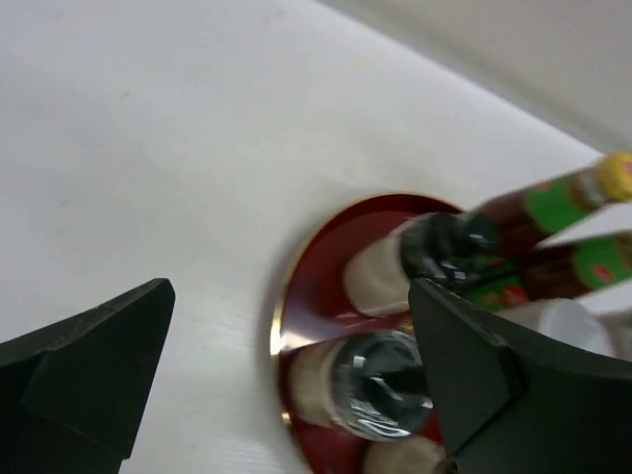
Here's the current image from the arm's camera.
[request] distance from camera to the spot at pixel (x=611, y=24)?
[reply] ~48.1 cm
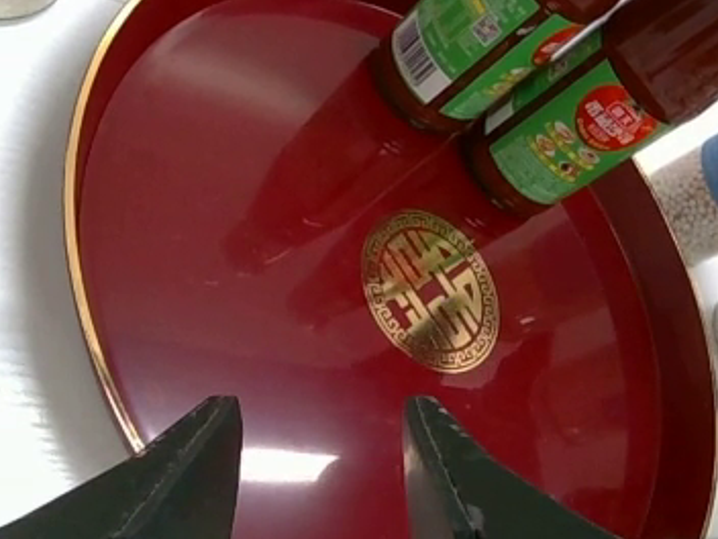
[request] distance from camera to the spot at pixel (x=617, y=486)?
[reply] ~33.9 cm
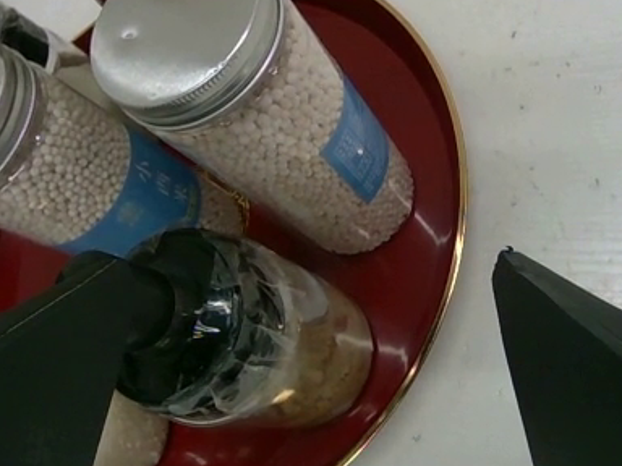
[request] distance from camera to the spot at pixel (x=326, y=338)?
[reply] ~23.4 cm
